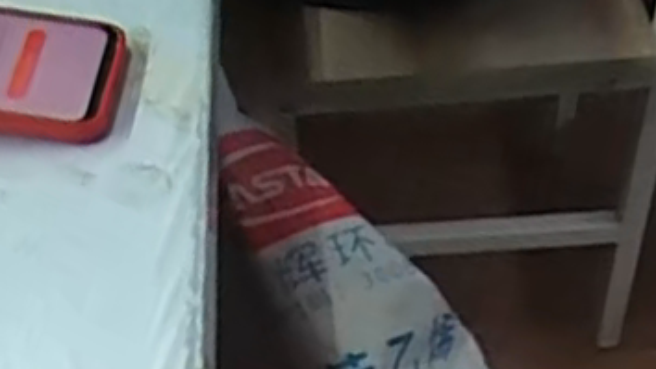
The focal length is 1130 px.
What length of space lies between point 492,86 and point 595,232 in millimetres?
245

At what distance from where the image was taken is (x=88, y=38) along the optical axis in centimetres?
52.5

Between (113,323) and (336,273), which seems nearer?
(113,323)

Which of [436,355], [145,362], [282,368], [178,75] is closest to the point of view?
[145,362]

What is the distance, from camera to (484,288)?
118.2 centimetres

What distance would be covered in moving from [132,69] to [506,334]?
0.784 m

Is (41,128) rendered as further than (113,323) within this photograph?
Yes

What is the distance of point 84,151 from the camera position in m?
0.483

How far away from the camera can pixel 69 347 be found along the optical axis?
16.01 inches

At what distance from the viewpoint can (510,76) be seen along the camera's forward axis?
0.974 m

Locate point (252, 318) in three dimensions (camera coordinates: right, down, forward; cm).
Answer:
(-5.4, 9.7, 81.5)

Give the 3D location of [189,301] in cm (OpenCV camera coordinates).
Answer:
(-5.2, 4.4, 41.9)

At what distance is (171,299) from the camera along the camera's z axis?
0.420 meters

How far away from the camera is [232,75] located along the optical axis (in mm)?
1035

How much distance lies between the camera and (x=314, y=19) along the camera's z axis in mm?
1055

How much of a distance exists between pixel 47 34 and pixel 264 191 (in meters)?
0.354

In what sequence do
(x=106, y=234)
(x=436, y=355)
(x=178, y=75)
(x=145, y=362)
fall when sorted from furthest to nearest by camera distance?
(x=436, y=355)
(x=178, y=75)
(x=106, y=234)
(x=145, y=362)

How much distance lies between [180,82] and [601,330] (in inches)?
32.57

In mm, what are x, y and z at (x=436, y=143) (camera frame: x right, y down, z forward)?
(109, -41, 1154)

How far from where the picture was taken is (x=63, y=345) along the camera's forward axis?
408mm

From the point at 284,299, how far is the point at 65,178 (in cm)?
38.1

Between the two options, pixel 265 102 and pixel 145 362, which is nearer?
pixel 145 362

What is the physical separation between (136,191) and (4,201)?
56 mm
